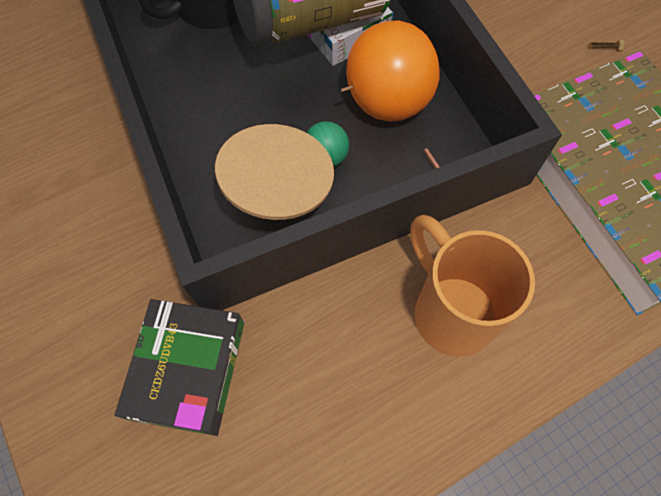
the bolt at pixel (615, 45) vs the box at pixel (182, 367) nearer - The box.
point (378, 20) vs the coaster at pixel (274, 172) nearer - The coaster at pixel (274, 172).
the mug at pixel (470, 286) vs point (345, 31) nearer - The mug at pixel (470, 286).
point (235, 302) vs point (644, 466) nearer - Point (235, 302).
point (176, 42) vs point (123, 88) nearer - Point (123, 88).
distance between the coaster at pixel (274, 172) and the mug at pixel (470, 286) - 181 mm.
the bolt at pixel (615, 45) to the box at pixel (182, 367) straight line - 497 mm.
